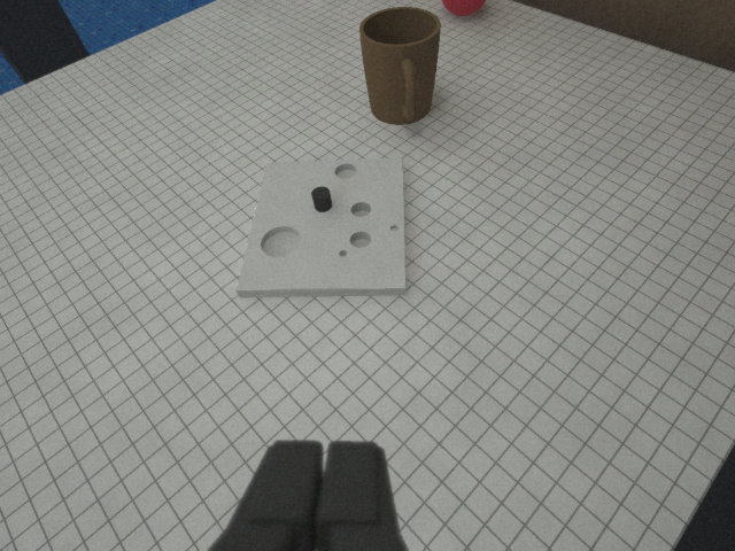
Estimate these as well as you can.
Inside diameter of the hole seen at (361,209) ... 1.9cm
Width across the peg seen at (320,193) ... 1.7cm
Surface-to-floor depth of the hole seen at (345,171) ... 0.8cm
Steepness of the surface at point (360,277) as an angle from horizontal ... 0°
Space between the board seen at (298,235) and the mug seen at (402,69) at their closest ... 4.4cm
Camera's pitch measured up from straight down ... 36°
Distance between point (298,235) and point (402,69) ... 19.5cm
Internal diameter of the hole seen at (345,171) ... 2.2cm
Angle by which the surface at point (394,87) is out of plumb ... 4°
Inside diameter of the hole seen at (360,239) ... 1.9cm
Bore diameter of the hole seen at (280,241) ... 3.6cm
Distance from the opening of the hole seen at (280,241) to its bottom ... 0.8cm
